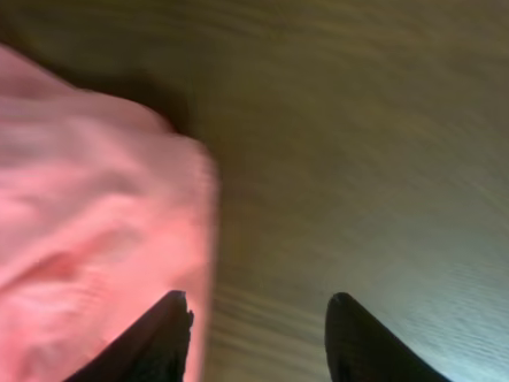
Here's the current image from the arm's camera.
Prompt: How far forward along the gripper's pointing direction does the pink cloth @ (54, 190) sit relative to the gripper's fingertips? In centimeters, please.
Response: Roughly 7.7 cm.

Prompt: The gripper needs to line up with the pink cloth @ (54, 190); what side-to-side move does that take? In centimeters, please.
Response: 9.2 cm to the left.

